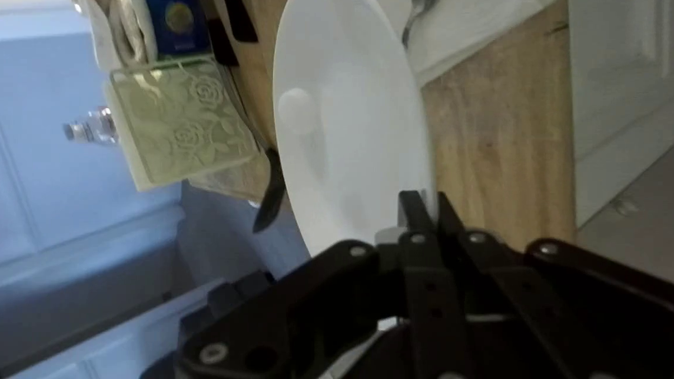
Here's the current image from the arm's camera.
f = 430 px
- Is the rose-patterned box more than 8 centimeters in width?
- Yes.
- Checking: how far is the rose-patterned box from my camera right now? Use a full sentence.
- The depth at the rose-patterned box is 58.8 centimeters.
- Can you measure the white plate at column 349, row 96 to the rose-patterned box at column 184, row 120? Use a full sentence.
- The distance of the white plate from the rose-patterned box is about 44.3 centimeters.
